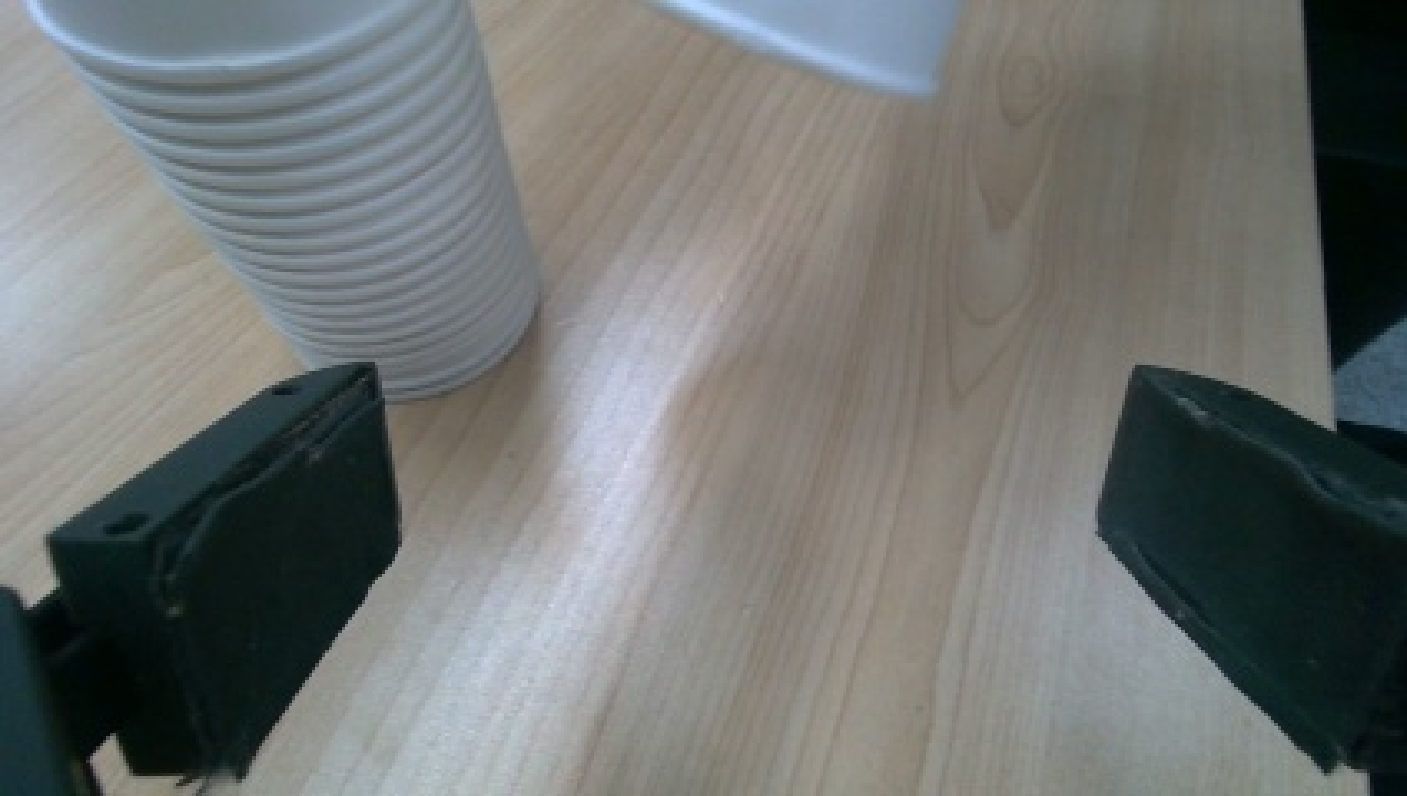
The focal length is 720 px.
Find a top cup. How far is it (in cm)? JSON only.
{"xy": [194, 41], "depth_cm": 11.2}
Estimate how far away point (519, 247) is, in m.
0.191
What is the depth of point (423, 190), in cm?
15.0
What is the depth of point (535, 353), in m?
0.205
